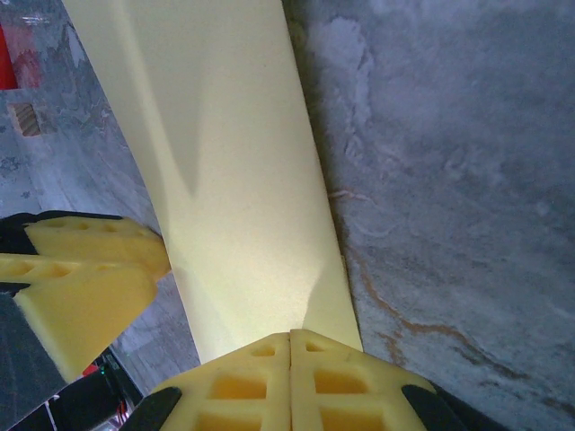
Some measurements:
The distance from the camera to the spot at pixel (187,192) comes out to 0.12 meters.
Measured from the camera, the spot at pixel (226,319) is 0.13 meters away.
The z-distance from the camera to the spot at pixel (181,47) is 0.09 meters.
